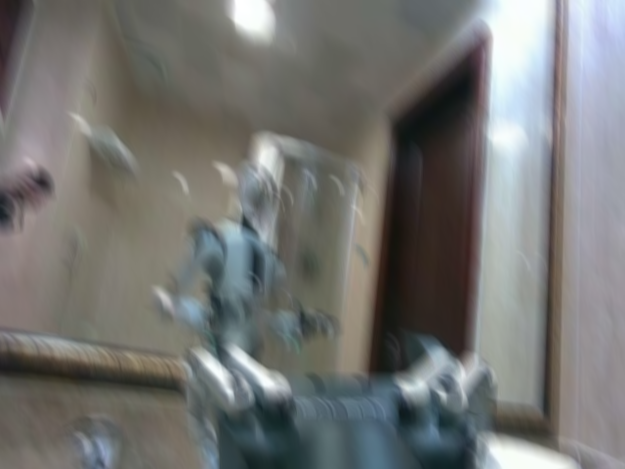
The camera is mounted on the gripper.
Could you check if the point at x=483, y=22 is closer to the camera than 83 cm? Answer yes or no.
No

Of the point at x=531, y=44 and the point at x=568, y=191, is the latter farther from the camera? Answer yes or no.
No

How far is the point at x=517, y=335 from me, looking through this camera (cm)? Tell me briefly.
Somewhere near 97.6 cm.

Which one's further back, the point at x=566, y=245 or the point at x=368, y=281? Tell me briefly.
The point at x=368, y=281, I'd say.

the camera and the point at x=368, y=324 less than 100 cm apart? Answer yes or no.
No

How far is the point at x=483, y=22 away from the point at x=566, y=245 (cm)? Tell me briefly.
Just about 86.8 cm.

